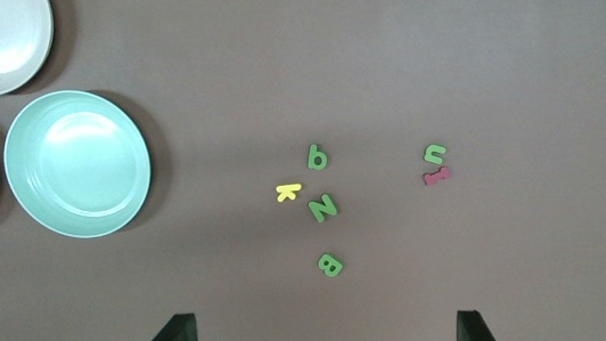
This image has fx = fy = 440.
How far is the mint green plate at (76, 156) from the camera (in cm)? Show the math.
Physical span: about 19.7 cm
Edge pixels: (77, 91), (77, 236)
Span in the image = 236 - 91 = 145 px
Distance from the camera = focal length * physical span / span in the image = 440 * 19.7 / 145 = 59.8 cm
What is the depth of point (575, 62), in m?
0.556
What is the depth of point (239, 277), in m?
0.622
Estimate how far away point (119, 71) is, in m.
0.584
